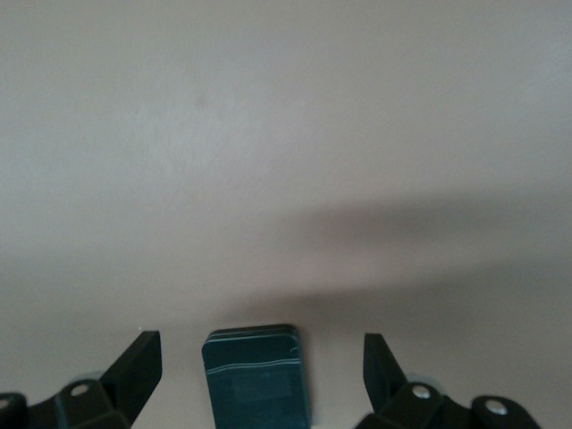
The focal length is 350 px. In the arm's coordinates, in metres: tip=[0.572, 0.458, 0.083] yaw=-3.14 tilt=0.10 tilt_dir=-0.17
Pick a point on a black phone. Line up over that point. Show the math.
Black phone: at (255, 370)
Where the gripper would land: (284, 284)
Error right in the image ≈ -0.020 m
Error up in the image ≈ -0.059 m
Image right, in the arm's axes = (cos(yaw), sin(yaw)) = (cos(-3.14), sin(-3.14)) = (-1.000, -0.002)
Image up, in the arm's axes = (-sin(yaw), cos(yaw)) = (0.002, -1.000)
Move = error right · image right + error up · image up = -0.020 · (-1.000, -0.002) + (-0.059) · (0.002, -1.000) = (0.020, 0.059) m
Target = tip + move = (0.572, 0.458) + (0.020, 0.059) = (0.592, 0.517) m
Length of the move = √(0.020² + 0.059²) = 0.062 m
Lined up before moving (within 0.02 m)? 0.062 ≥ 0.02, so no
